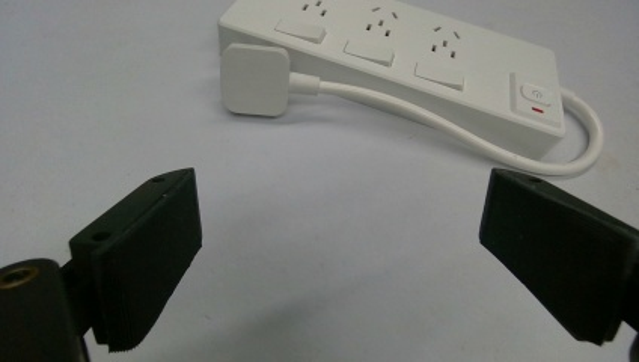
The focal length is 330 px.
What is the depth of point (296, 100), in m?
0.202
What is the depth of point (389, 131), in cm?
19.9
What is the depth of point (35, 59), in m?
0.193
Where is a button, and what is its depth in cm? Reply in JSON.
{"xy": [537, 94], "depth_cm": 19.2}
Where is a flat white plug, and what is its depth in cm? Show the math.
Location: (256, 79)
Edges: (220, 77), (318, 86)
Span in the image = sqrt((318 - 220)**2 + (86 - 77)**2) = 98 px
Real span ~ 5.2 cm
Distance from the camera = focal length * real span / span in the image = 330 * 5.2 / 98 = 17.5 cm
